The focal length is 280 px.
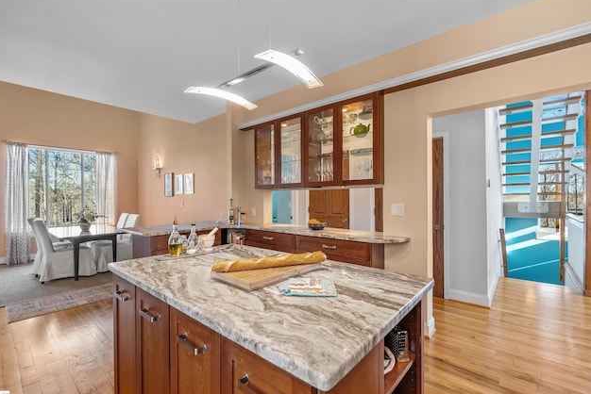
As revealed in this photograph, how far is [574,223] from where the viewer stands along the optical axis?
4286 mm

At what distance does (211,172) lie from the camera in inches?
195

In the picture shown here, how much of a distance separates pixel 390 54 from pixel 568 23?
4.07ft

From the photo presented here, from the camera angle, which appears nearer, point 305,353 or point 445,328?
point 305,353

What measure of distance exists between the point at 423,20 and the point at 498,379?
2.70m

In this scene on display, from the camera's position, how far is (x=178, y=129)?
588 centimetres

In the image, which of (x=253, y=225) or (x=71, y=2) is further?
(x=253, y=225)

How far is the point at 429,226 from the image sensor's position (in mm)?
2547

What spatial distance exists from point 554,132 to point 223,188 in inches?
215

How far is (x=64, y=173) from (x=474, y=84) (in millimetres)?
7692

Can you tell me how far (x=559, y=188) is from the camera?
516 centimetres

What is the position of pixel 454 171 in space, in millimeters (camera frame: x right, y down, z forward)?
(1972, -321, 3489)

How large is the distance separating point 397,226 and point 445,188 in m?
1.29

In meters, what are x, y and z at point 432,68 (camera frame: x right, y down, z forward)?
(1.15, -1.08, 2.35)

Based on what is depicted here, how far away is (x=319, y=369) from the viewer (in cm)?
63

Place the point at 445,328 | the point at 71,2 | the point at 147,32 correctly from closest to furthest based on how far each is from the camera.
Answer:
the point at 71,2, the point at 147,32, the point at 445,328

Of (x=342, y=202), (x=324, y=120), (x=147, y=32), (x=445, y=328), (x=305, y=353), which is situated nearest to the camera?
(x=305, y=353)

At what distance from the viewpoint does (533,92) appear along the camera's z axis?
2.06 meters

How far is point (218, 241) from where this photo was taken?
364 centimetres

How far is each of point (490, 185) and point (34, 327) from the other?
17.6ft

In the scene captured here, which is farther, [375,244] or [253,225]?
[253,225]

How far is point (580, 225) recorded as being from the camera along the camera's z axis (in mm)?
3968

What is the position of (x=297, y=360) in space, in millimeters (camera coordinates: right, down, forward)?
(5, 386, 662)
